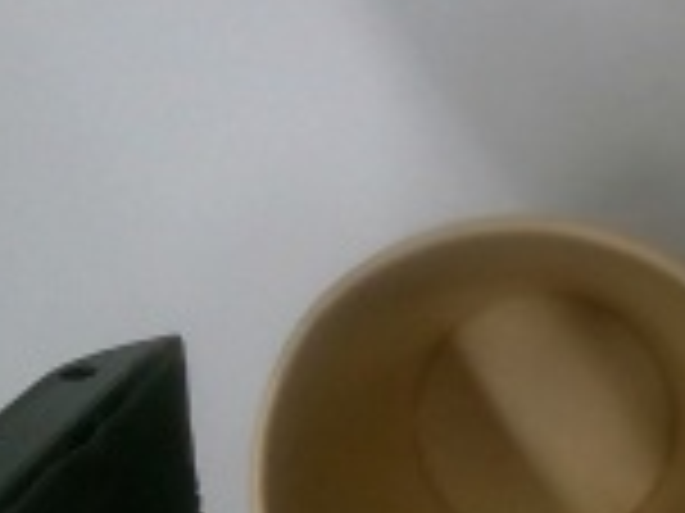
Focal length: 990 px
* **depth offset the point at <97, 43> relative to the point at <474, 256>:** 3 inches.
* **the point at <415, 488> range from camera:** 8 inches.
* **the point at <269, 70> depth from viewpoint:** 9 inches.
* **the point at <269, 70>–the point at <415, 488> distance:** 4 inches.
* **closer one (the point at <6, 283>, the point at <319, 369>):** The point at <319, 369>.
